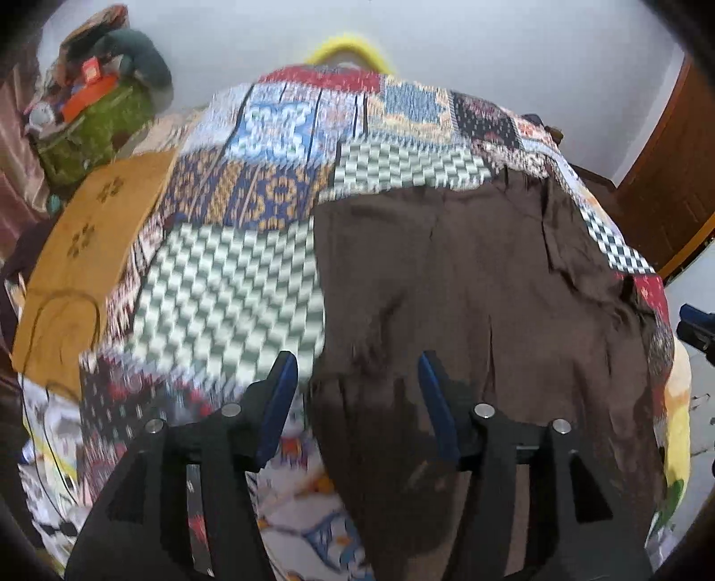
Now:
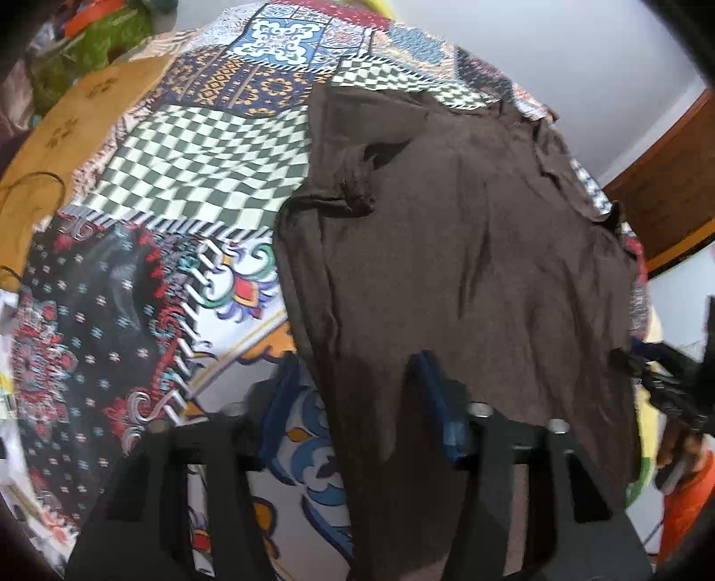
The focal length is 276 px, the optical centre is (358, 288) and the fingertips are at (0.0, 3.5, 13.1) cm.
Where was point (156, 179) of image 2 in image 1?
[187, 324]
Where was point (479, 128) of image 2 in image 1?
[486, 215]
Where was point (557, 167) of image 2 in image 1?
[568, 240]
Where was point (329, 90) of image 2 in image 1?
[332, 209]
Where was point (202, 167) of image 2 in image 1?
[227, 306]
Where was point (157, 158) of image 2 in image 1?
[183, 294]
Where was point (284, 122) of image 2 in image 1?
[295, 243]
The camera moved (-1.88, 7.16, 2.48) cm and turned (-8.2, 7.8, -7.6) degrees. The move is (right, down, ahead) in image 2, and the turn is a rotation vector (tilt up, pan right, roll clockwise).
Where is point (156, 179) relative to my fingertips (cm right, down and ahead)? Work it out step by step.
Match in image 1: (187, 324)
Lens distortion: too large to triangulate
Estimated depth: about 17.0 cm
Right of the camera: about -16.9 cm
Down from the camera: about -9.1 cm
Offset = (right, down, depth) - fingertips = (-16.9, -9.1, 17.0) - (0.0, 3.5, 13.1) = (-16.9, -12.6, 3.9) cm
Is that point where the fingertips would close? no
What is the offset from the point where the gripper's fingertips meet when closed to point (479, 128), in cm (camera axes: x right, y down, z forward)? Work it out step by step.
Match in image 1: (486, 215)
Lens distortion: too large to triangulate
Estimated depth: about 20.0 cm
Right of the camera: about 10.9 cm
Down from the camera: about -14.5 cm
Offset = (right, down, depth) - fingertips = (10.9, -14.5, 20.0) - (0.0, 3.5, 13.1) = (10.9, -18.0, 6.9) cm
Is that point where the fingertips would close? no
